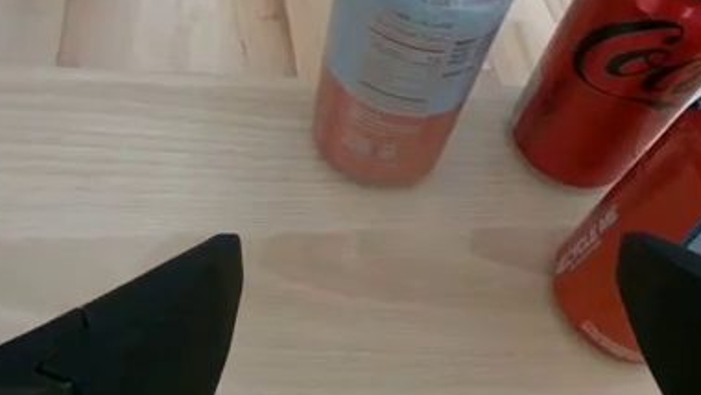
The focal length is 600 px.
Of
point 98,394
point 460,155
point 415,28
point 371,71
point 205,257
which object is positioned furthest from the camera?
point 460,155

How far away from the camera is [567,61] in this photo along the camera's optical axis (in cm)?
25.7

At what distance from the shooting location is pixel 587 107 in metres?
0.261

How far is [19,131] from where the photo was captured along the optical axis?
28.0cm

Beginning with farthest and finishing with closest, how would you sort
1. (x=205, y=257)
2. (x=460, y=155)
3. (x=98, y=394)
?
(x=460, y=155) > (x=205, y=257) > (x=98, y=394)

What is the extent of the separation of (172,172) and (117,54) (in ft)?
0.407

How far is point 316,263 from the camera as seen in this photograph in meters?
0.269

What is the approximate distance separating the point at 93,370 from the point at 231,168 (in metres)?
0.227

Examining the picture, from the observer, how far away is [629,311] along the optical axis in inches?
4.03

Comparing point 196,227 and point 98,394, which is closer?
point 98,394

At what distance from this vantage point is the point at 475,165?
309mm

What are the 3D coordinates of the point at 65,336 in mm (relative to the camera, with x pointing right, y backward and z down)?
(-32, -70, 16)

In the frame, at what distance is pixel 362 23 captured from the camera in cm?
21.5

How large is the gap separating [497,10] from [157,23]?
24.7 cm

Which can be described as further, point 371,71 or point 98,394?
point 371,71

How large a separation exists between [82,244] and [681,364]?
235 mm

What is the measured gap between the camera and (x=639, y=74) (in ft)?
0.775

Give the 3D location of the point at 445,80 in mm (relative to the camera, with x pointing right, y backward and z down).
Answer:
(38, -234, -47)

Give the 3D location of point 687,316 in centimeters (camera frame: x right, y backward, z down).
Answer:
(4.9, -8.5, 1.7)

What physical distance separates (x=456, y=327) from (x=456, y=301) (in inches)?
0.47

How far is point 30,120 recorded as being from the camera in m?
0.283

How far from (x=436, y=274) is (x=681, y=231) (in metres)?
0.112

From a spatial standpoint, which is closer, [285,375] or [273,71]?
[285,375]
